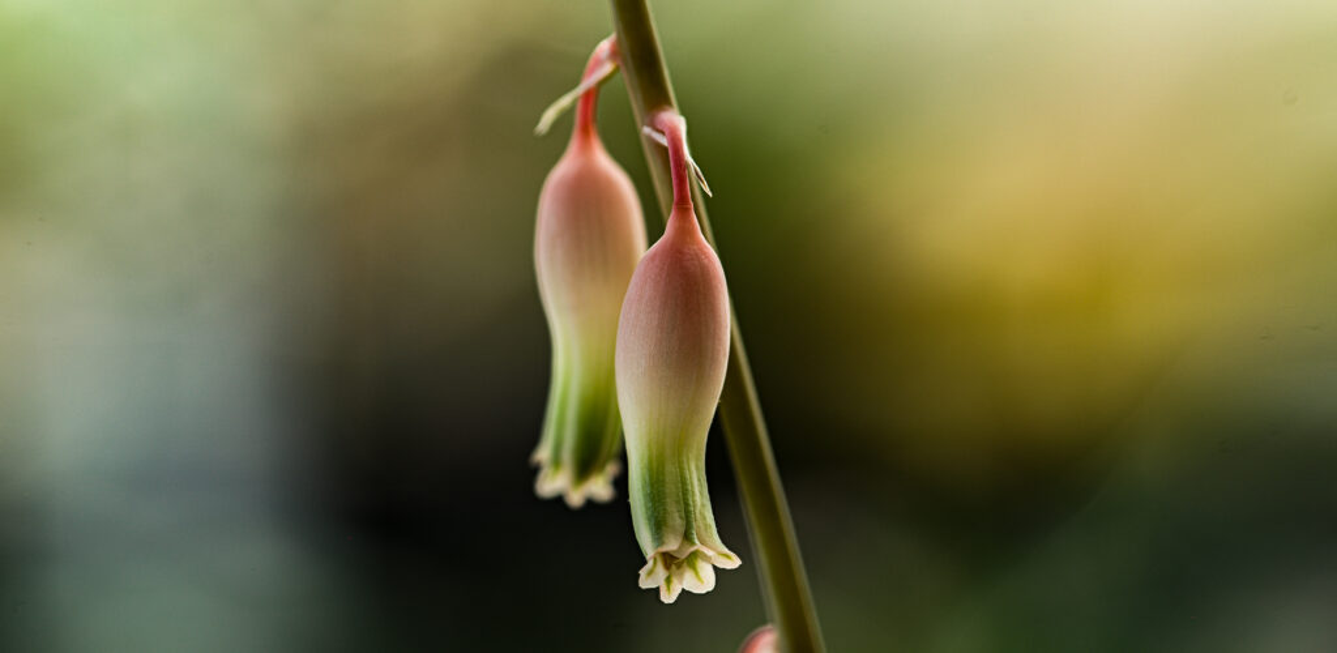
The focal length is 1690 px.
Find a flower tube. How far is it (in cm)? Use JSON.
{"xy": [673, 391], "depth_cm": 8.3}
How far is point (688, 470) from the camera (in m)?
0.085
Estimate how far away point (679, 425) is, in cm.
8.4
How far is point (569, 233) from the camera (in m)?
0.096
